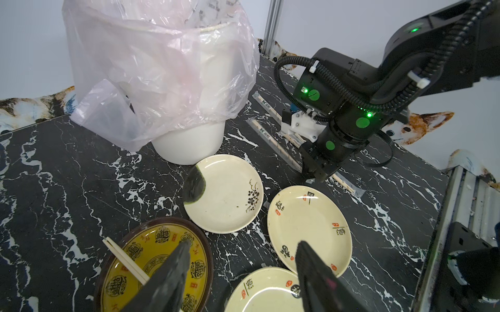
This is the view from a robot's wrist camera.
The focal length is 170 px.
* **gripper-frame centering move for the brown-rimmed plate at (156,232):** 141 mm to the left; 147 mm down
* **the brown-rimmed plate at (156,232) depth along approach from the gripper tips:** 135 mm
